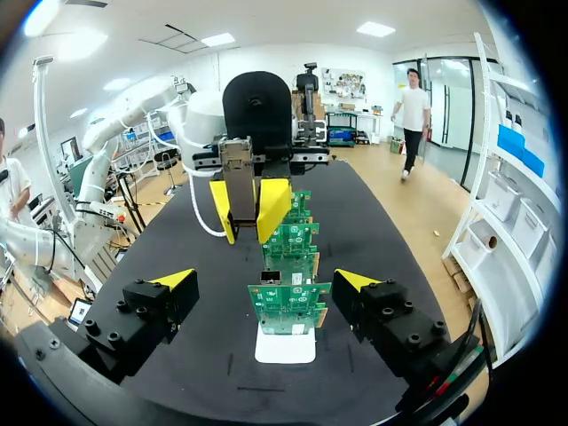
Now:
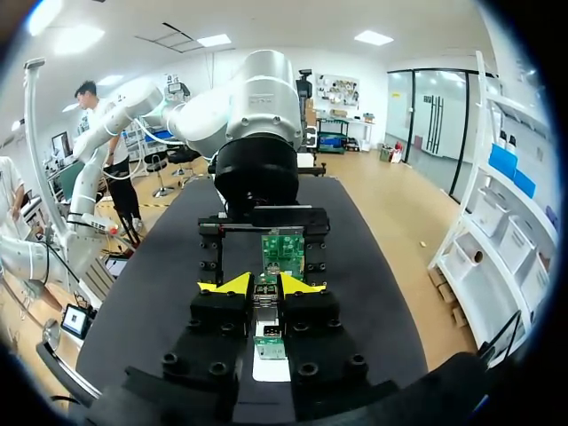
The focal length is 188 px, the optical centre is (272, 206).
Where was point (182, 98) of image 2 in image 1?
[189, 97]
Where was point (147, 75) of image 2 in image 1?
[153, 78]
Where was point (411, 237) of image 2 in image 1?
[424, 226]
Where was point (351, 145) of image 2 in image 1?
[360, 139]
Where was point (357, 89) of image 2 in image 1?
[363, 81]
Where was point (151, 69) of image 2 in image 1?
[157, 72]
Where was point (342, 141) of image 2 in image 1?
[351, 134]
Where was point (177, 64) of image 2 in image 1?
[183, 65]
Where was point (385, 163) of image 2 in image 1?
[396, 155]
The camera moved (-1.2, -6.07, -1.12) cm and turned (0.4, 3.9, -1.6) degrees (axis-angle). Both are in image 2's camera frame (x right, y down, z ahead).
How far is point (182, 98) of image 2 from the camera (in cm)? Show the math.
In image 1: (189, 97)
Lens distortion: too large to triangulate
Estimated depth ~ 334.4 cm
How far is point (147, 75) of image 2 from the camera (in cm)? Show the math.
In image 1: (153, 78)
Lens distortion: too large to triangulate
Estimated depth ~ 310.1 cm
